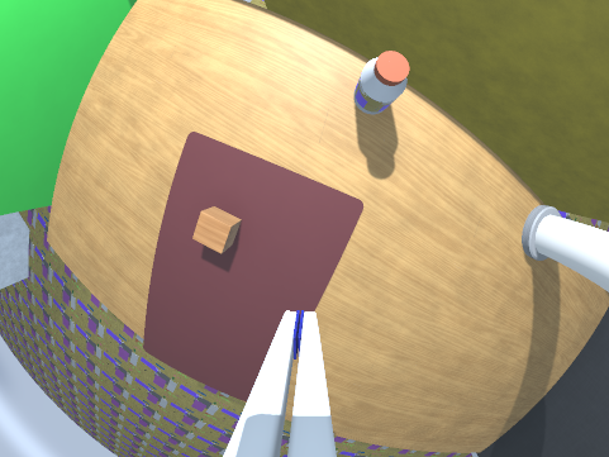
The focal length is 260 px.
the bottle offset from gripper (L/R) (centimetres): 6.6 right
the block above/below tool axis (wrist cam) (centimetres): 0.9 up
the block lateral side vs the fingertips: left
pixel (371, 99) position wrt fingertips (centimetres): 6.2 right, 15.2 up, 13.6 forward
